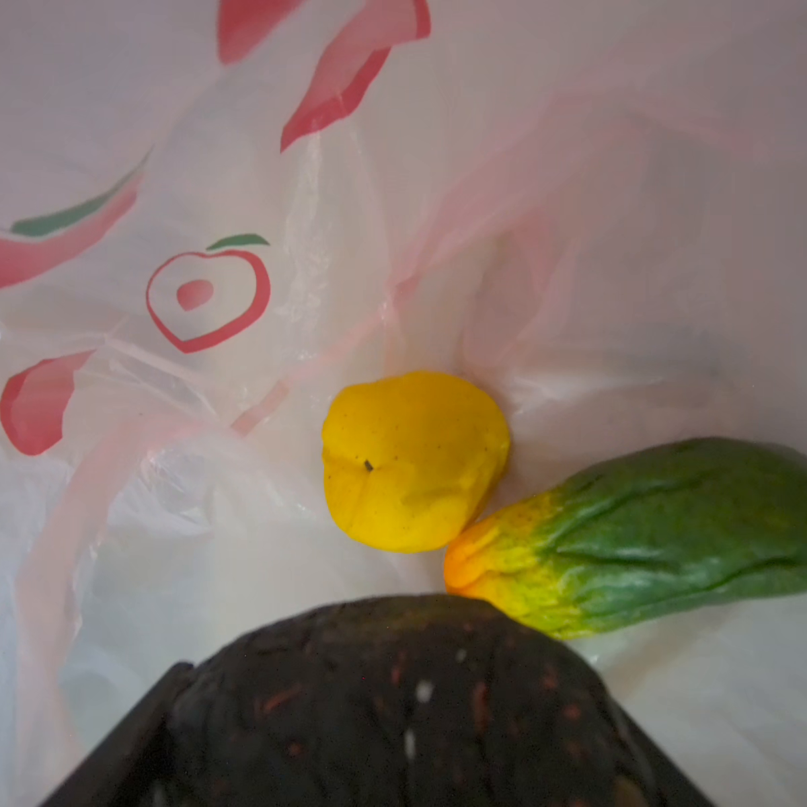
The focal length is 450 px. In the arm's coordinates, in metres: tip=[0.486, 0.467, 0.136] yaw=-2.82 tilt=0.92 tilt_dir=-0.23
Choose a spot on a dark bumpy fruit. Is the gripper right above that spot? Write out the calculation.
Dark bumpy fruit: pixel (391, 684)
Going straight down, the gripper lands at: (560, 582)
Offset right in the image ≈ 0.021 m, ignoring height (the point only appears left of the landing spot because of the viewpoint)
Offset up in the image ≈ 0.014 m, ignoring height (the point only appears below the landing spot because of the viewpoint)
Image right, in the arm's axes = (cos(yaw), sin(yaw)) = (cos(-2.82), sin(-2.82)) = (-0.949, -0.316)
Image up, in the arm's axes = (-sin(yaw), cos(yaw)) = (0.316, -0.949)
Move = offset right × image right + offset up × image up = 0.021 × (-0.949, -0.316) + 0.014 × (0.316, -0.949) = (-0.016, -0.020) m
New position = tip + move = (0.486, 0.467) + (-0.016, -0.020) = (0.470, 0.447) m
Distance to move = √((-0.016)² + (-0.020)²) = 0.026 m
Lined up (within 0.02 m)? 0.026 ≥ 0.02, so no
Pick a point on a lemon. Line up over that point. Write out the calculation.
Lemon: pixel (413, 461)
Going straight down, the gripper lands at: (560, 582)
Offset right in the image ≈ -0.051 m
Offset up in the image ≈ 0.034 m
Image right, in the arm's axes = (cos(yaw), sin(yaw)) = (cos(-2.82), sin(-2.82)) = (-0.949, -0.316)
Image up, in the arm's axes = (-sin(yaw), cos(yaw)) = (0.316, -0.949)
Move = offset right × image right + offset up × image up = -0.051 × (-0.949, -0.316) + 0.034 × (0.316, -0.949) = (0.059, -0.016) m
New position = tip + move = (0.486, 0.467) + (0.059, -0.016) = (0.545, 0.451) m
Distance to move = √(0.059² + (-0.016)²) = 0.061 m
Lined up to begin with (within 0.02 m)? 0.061 ≥ 0.02, so no
